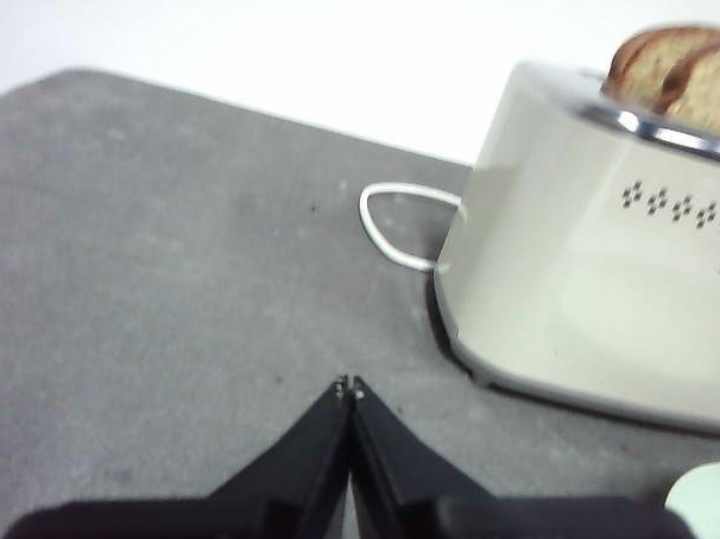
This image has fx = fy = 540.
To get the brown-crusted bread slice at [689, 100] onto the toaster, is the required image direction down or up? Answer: Down
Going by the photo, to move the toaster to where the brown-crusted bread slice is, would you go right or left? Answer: Right
